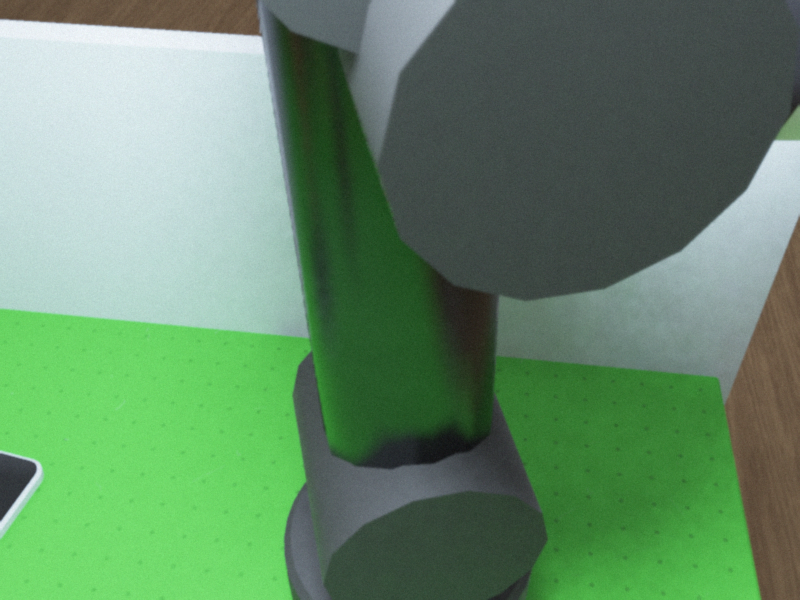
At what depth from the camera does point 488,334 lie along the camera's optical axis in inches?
13.12

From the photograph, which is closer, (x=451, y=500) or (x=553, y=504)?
(x=451, y=500)

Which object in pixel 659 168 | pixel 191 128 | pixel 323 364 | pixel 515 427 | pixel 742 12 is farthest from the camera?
pixel 515 427

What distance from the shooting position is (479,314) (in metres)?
0.32

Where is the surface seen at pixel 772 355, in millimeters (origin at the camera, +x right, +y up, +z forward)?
(789, -118, 1842)

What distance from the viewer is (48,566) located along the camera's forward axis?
481mm

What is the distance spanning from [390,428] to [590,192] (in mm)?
158

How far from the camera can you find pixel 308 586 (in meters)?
0.43

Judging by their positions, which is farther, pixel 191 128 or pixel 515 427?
pixel 515 427

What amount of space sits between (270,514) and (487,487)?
19.4cm

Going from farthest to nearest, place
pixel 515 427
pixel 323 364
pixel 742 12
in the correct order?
1. pixel 515 427
2. pixel 323 364
3. pixel 742 12

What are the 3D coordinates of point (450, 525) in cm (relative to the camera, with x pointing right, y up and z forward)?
(2.1, -9.4, 36.4)

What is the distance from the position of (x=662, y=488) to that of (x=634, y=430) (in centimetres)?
4.5

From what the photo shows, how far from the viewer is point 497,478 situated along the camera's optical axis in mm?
363

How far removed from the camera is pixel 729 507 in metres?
0.51

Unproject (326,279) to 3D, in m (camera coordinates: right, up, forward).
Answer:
(-0.025, 0.007, 0.300)

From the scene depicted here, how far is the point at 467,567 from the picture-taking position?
0.39m

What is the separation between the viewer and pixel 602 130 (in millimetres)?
202

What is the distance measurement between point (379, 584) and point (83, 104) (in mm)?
321

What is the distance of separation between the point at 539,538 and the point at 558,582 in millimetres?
104

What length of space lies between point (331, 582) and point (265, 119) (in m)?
0.26

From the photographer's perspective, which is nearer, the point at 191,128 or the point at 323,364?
the point at 323,364

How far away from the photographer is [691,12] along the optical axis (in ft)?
0.61
